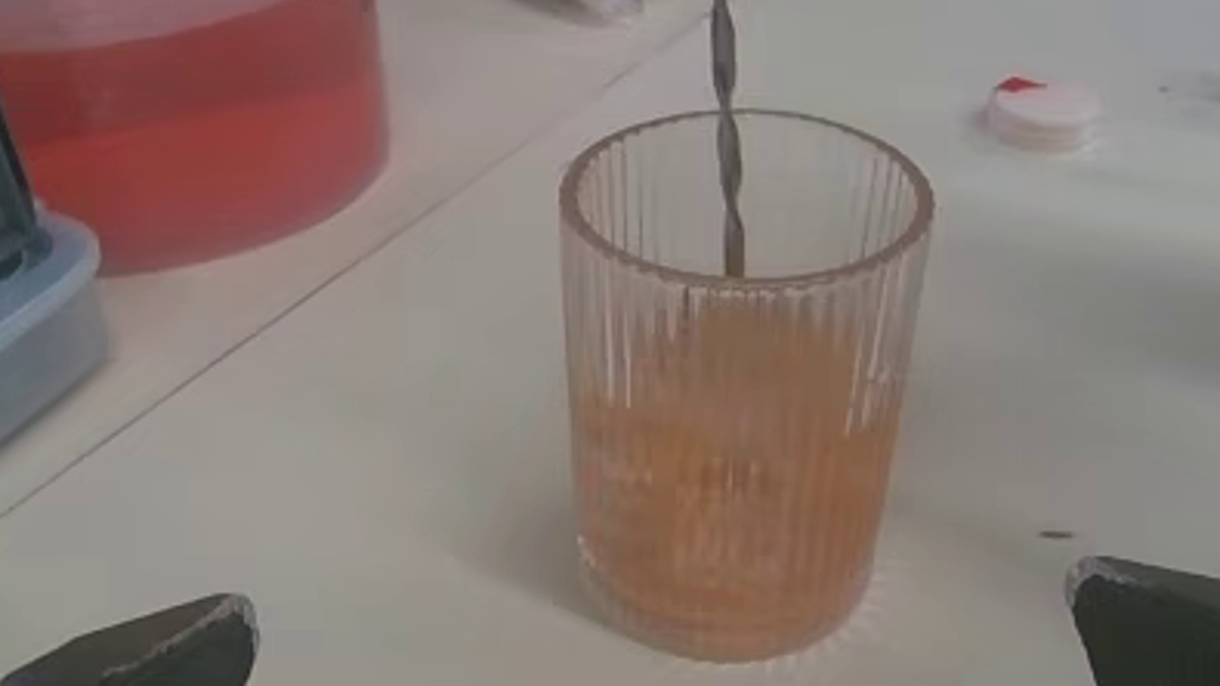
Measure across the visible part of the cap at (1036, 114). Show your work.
Real size ≈ 3.8 cm
Endpoints: (983, 109), (1097, 121)
Size in pixels = √((1097 − 983)² + (121 − 109)²) = 115 px
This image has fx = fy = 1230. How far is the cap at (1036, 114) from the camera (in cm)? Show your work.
Distance = focal length × real size ÷ size in pixels = 1230 × 3.8 ÷ 115 = 40.6 cm
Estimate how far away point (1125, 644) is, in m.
0.092
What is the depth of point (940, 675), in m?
0.250
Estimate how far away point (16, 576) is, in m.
0.294
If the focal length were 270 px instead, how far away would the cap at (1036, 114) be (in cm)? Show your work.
Distance = focal length × real size ÷ size in pixels = 270 × 3.8 ÷ 115 = 8.9 cm
